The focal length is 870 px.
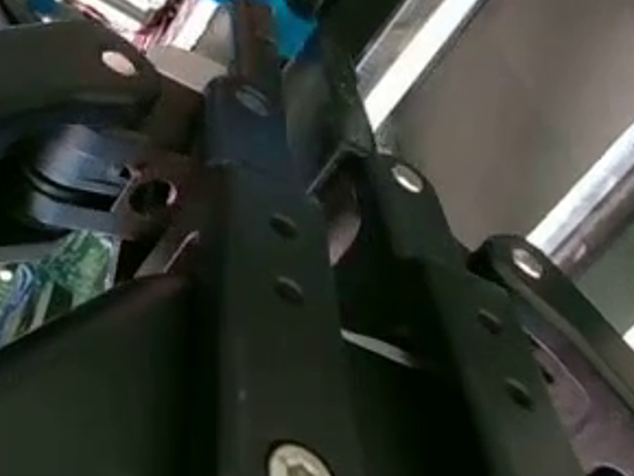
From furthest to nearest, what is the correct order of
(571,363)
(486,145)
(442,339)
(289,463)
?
(486,145)
(571,363)
(442,339)
(289,463)

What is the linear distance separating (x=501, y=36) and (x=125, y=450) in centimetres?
24.2

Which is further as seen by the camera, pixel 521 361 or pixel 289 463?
pixel 521 361

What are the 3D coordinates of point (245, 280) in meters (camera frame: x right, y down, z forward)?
(-0.007, 0.004, 0.086)

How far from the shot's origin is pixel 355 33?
169 mm

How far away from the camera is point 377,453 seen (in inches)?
3.42

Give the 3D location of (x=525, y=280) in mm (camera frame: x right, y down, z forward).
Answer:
(28, 5, 124)

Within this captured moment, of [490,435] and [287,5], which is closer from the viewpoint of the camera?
[490,435]

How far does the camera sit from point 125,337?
83 millimetres

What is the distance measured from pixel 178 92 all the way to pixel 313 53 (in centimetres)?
4.1

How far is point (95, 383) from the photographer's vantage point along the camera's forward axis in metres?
0.077

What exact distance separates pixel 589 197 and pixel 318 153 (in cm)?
6.5

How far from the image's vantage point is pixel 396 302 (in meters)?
0.108

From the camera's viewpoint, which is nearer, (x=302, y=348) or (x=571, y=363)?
(x=302, y=348)

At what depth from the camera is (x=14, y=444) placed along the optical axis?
6.8 centimetres

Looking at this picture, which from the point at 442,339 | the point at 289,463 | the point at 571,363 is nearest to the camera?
the point at 289,463

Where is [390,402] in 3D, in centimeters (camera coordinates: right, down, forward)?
(0.7, 1.7, 9.4)

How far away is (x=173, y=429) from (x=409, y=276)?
4.0 centimetres

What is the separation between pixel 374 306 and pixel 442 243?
0.015 m

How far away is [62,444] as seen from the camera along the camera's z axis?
0.071 metres

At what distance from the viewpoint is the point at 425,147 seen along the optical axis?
0.303 m

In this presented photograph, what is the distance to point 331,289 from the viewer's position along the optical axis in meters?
0.093

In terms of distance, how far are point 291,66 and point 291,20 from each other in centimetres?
1.1
